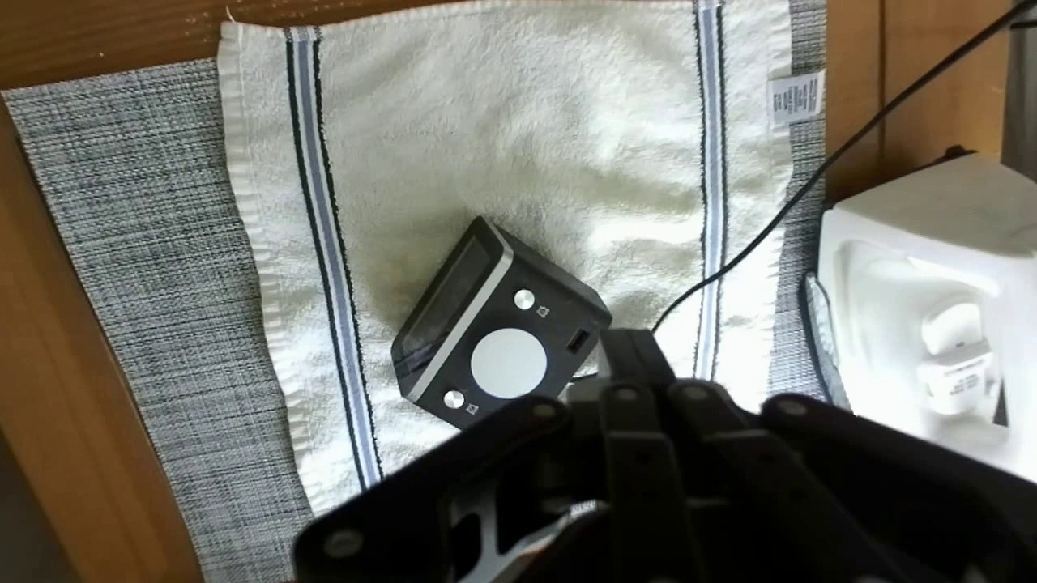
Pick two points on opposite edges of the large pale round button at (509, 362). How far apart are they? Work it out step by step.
Physical span ≈ 3.9 cm
Edges: (476, 379), (542, 346)
Span in the image = √((542 − 476)² + (379 − 346)²) = 74 px
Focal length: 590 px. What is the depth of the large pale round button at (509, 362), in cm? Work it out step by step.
Depth = focal length × physical span ÷ span in the image = 590 × 3.9 ÷ 74 = 31.1 cm
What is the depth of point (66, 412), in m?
0.36
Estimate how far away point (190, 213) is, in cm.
33.8
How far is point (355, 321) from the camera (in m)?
0.36
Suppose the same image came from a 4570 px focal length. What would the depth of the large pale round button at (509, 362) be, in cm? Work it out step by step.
Depth = focal length × physical span ÷ span in the image = 4570 × 3.9 ÷ 74 = 240.9 cm
